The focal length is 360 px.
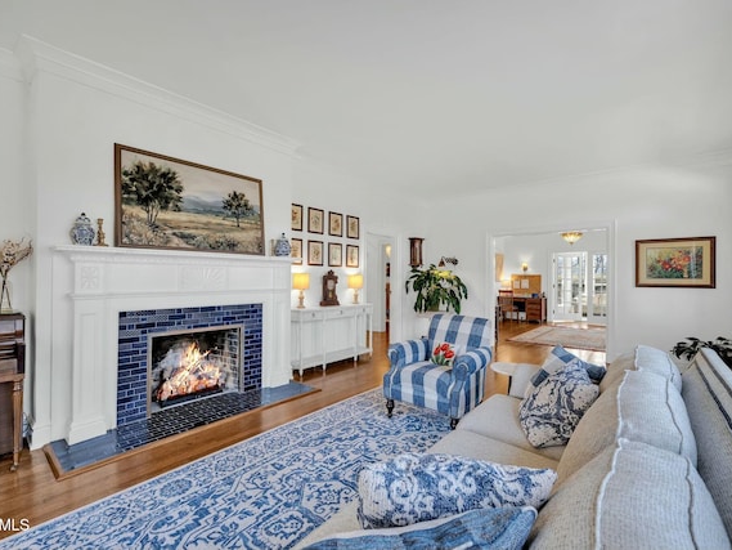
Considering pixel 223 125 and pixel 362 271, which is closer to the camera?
pixel 223 125

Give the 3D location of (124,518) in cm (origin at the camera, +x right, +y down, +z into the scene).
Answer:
(-128, 129, 196)

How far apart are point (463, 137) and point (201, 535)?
401cm

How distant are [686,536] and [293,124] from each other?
12.8ft

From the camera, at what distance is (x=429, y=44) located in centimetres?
241

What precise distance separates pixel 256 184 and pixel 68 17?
1.91m

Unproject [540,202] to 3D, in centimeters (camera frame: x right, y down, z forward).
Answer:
(281, -115, 577)

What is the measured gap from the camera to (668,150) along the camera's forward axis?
4.23 meters

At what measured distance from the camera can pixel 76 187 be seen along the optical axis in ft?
9.32

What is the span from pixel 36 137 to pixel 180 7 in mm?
1539

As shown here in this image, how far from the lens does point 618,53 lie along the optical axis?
2.43 metres

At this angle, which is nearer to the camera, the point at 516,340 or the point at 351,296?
the point at 351,296

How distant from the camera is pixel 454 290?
22.2ft

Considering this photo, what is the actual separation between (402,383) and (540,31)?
107 inches

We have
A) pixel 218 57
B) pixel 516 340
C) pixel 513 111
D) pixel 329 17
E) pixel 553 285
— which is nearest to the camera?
pixel 329 17

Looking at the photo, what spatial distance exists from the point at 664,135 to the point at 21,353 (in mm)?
5989

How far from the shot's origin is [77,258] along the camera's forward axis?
9.08ft

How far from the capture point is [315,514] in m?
1.98

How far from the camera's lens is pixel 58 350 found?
2744 mm

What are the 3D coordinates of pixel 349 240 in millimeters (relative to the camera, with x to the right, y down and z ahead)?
(-245, -529, 5553)

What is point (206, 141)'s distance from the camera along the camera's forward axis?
3584 millimetres

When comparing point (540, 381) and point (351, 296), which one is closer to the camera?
point (540, 381)

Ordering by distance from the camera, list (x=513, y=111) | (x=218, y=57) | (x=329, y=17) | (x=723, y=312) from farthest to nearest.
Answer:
1. (x=723, y=312)
2. (x=513, y=111)
3. (x=218, y=57)
4. (x=329, y=17)
